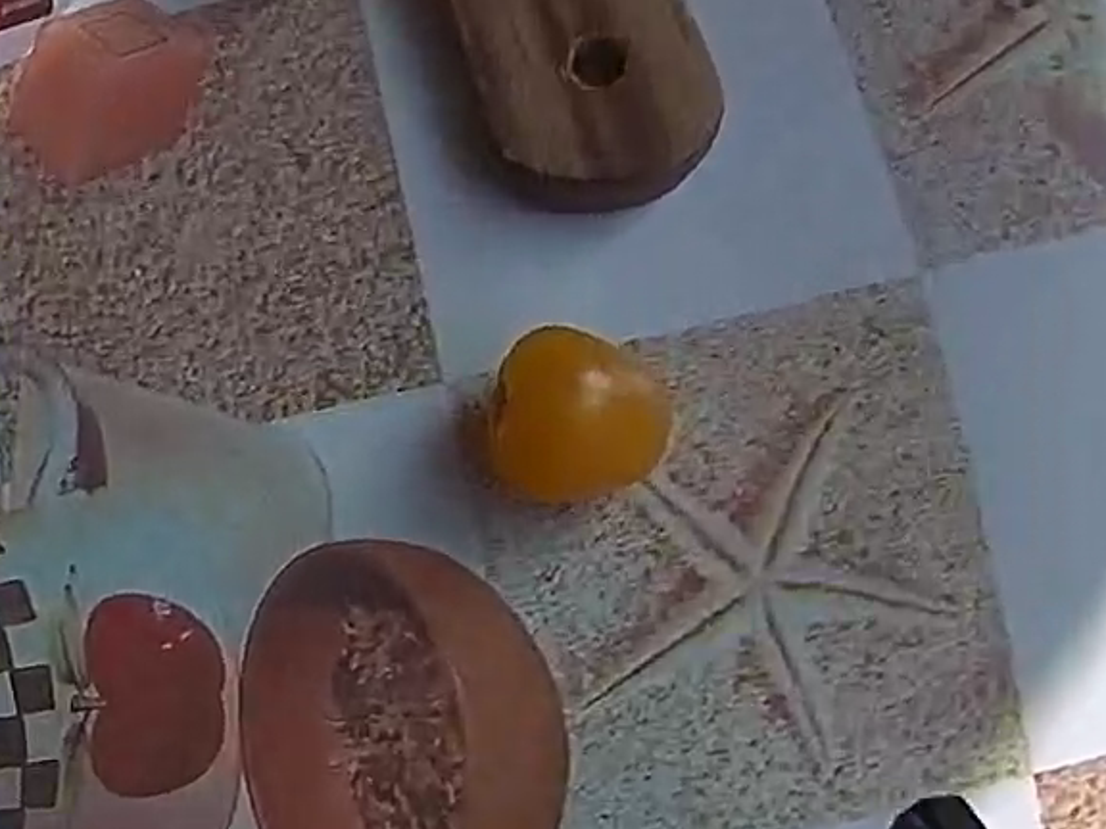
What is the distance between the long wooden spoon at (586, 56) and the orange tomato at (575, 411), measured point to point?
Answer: 0.051 meters
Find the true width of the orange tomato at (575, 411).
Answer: 0.021 meters
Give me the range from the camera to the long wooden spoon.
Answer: 0.148 meters
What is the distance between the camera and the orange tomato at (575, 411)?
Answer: 0.133 meters
